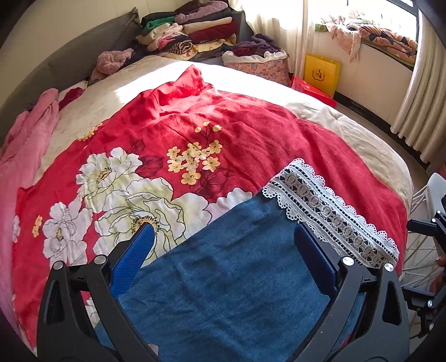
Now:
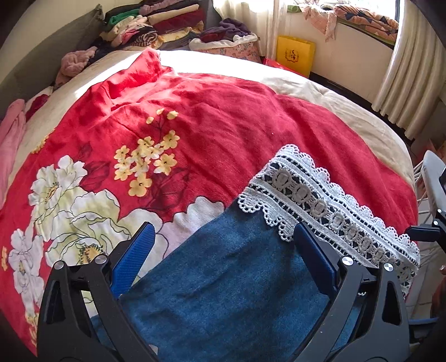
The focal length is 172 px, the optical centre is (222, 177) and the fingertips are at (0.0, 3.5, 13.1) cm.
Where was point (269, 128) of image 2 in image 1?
[288, 145]
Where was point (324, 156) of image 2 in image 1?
[325, 169]
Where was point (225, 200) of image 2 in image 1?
[253, 191]
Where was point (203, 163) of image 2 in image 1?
[239, 166]
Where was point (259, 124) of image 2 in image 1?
[280, 142]
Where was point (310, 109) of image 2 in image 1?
[321, 133]
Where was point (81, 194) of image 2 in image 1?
[137, 178]
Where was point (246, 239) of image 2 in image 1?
[265, 213]
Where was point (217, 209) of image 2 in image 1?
[248, 196]
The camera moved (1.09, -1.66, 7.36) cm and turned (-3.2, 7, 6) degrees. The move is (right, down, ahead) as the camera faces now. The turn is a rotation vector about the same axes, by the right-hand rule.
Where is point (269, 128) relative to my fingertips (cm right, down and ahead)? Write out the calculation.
In image 1: (288, 145)
Lens distortion: small
Corrected for the turn = (288, 145) rotated by (3.2, -7, -6) degrees = (262, 131)
Shift in x = 262 − 269 = -7 px, too small to triangulate
Depth by eye ≈ 17.6 cm
Right of the camera ≈ 5.1 cm
Down from the camera ≈ -5.4 cm
Offset = (right, down, depth) − fingertips = (5.1, -5.4, 17.6) − (0.0, 3.5, 13.1) = (5.1, -8.9, 4.5) cm
Is that point where the fingertips would close? no
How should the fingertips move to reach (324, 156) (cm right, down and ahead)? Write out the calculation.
In image 1: (325, 169)
Lens distortion: too large to triangulate
Depth by eye ≈ 15.7 cm
Right of the camera ≈ 10.7 cm
Down from the camera ≈ -2.2 cm
Offset = (right, down, depth) − fingertips = (10.7, -2.2, 15.7) − (0.0, 3.5, 13.1) = (10.7, -5.7, 2.6) cm
Is that point where the fingertips would close? no
